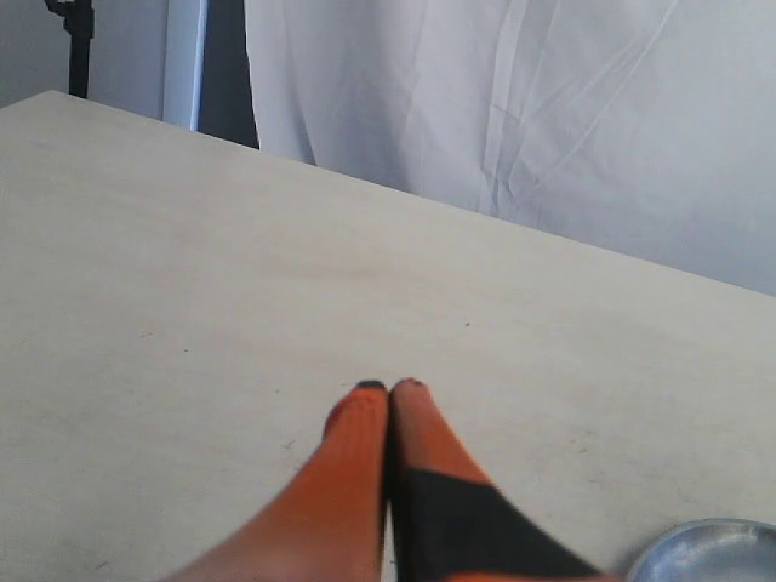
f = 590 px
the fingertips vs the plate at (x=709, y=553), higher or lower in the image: higher
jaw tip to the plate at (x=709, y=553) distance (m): 0.266
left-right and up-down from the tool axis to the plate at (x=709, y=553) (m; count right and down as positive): (0.160, 0.169)
